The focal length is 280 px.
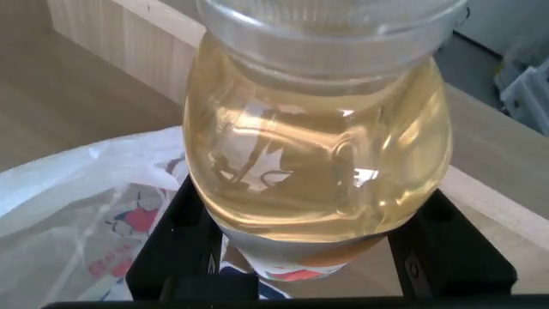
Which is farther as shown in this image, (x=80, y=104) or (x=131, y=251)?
(x=80, y=104)

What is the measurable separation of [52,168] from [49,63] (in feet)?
1.19

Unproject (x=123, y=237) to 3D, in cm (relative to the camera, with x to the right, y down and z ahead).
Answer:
(-18.1, 10.2, 33.6)

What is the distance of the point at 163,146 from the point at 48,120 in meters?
0.26

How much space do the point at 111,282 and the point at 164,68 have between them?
33.8cm

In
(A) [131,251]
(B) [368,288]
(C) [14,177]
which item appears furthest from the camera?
(B) [368,288]

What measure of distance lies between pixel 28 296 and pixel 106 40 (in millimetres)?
406

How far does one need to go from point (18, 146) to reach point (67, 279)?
214mm

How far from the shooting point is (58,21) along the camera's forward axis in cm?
51.4

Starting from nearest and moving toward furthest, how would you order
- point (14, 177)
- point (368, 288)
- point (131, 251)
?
1. point (14, 177)
2. point (131, 251)
3. point (368, 288)

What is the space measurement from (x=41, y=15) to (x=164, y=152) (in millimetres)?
445

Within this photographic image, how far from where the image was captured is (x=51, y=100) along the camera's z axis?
0.46 meters

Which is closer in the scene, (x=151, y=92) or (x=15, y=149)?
(x=15, y=149)

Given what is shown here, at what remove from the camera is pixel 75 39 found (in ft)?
1.71

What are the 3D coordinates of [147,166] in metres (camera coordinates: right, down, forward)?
(-0.154, 0.018, 0.343)

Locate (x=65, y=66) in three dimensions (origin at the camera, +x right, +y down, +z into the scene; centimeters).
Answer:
(-38.5, -15.9, 51.7)

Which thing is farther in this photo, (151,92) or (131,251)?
(151,92)

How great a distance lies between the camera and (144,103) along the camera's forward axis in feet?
1.68

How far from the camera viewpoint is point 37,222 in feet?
0.97

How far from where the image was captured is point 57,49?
534 millimetres

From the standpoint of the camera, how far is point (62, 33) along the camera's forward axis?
0.53m

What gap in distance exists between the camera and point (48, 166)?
25.8 cm

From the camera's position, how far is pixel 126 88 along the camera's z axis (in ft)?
1.72
